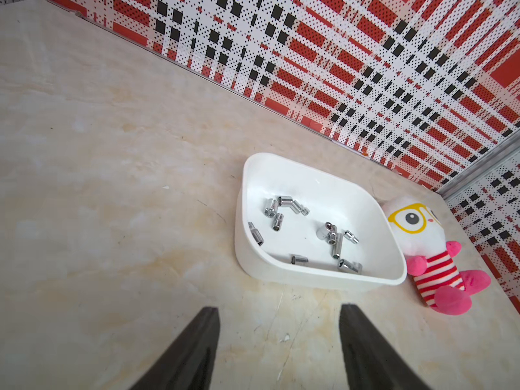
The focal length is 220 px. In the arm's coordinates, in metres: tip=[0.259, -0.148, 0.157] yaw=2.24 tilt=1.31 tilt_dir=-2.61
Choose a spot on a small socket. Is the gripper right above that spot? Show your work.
Small socket: at (278, 220)
Where the gripper would land: (196, 375)
Gap right in the picture: about 0.070 m
Gap up in the picture: about 0.173 m
Picture right, in the arm's axes = (cos(yaw), sin(yaw)) = (cos(2.24), sin(2.24)) = (-0.620, 0.784)
Picture up, in the arm's axes = (-sin(yaw), cos(yaw)) = (-0.784, -0.620)
Move = gap right * picture right + gap up * picture up = 0.070 * (-0.620, 0.784) + 0.173 * (-0.784, -0.620) = (-0.179, -0.052) m
Goal = tip + move = (0.259, -0.148) + (-0.179, -0.052) = (0.080, -0.200) m
Distance to move = sqrt((-0.179)^2 + (-0.052)^2) = 0.186 m
Lined up (within 0.02 m)? 0.186 >= 0.02, so no
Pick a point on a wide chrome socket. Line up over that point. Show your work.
Wide chrome socket: at (352, 267)
Where the gripper would land: (196, 375)
Gap right in the picture: about 0.191 m
Gap up in the picture: about 0.131 m
Picture right, in the arm's axes = (cos(yaw), sin(yaw)) = (cos(2.24), sin(2.24)) = (-0.620, 0.784)
Picture up, in the arm's axes = (-sin(yaw), cos(yaw)) = (-0.784, -0.620)
Move = gap right * picture right + gap up * picture up = 0.191 * (-0.620, 0.784) + 0.131 * (-0.784, -0.620) = (-0.221, 0.069) m
Goal = tip + move = (0.259, -0.148) + (-0.221, 0.069) = (0.038, -0.079) m
Distance to move = sqrt((-0.221)^2 + 0.069^2) = 0.232 m
Lined up before moving (within 0.02 m)? 0.232 >= 0.02, so no
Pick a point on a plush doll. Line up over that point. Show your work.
Plush doll: at (447, 286)
Where the gripper would land: (196, 375)
Gap right in the picture: about 0.341 m
Gap up in the picture: about 0.118 m
Picture right, in the arm's axes = (cos(yaw), sin(yaw)) = (cos(2.24), sin(2.24)) = (-0.620, 0.784)
Picture up, in the arm's axes = (-sin(yaw), cos(yaw)) = (-0.784, -0.620)
Move = gap right * picture right + gap up * picture up = 0.341 * (-0.620, 0.784) + 0.118 * (-0.784, -0.620) = (-0.304, 0.194) m
Goal = tip + move = (0.259, -0.148) + (-0.304, 0.194) = (-0.045, 0.046) m
Distance to move = sqrt((-0.304)^2 + 0.194^2) = 0.361 m
Lined up before moving (within 0.02 m)? 0.361 >= 0.02, so no
